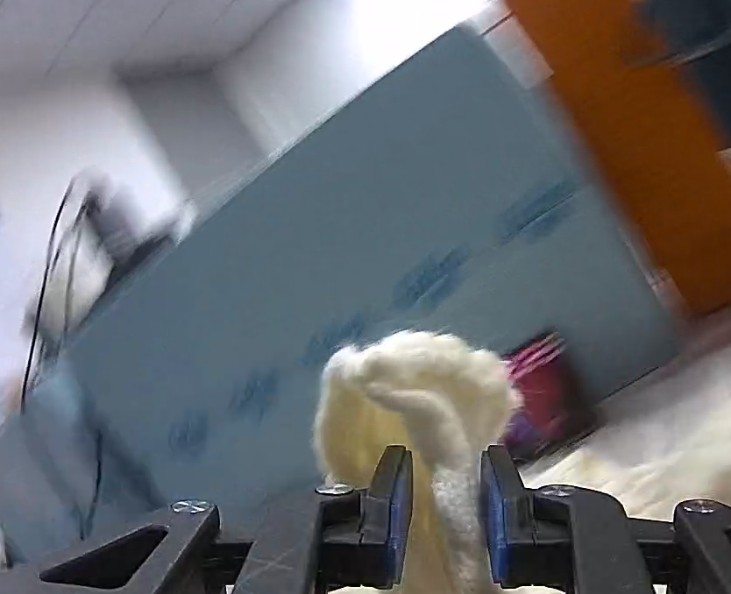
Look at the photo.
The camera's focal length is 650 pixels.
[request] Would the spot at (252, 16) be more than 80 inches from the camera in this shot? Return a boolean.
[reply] true
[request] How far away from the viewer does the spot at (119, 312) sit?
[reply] roughly 21.3 inches
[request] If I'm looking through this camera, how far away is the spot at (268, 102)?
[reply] roughly 173.7 inches
